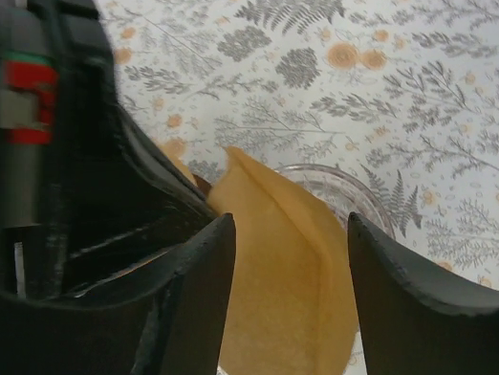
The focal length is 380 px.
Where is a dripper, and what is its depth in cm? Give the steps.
Pixel: (352, 195)
Endpoints: (302, 163), (392, 235)
Size in the image = √((392 − 302)² + (235 − 163)²) = 115 px
True size ≈ 13.3 cm
Depth = focal length × true size / size in the image = 380 × 13.3 / 115 = 43.9 cm
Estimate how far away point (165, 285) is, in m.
0.079
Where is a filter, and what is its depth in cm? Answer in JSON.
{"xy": [280, 296], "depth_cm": 19.5}
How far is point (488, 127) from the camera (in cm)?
43.8
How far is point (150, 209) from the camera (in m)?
0.147
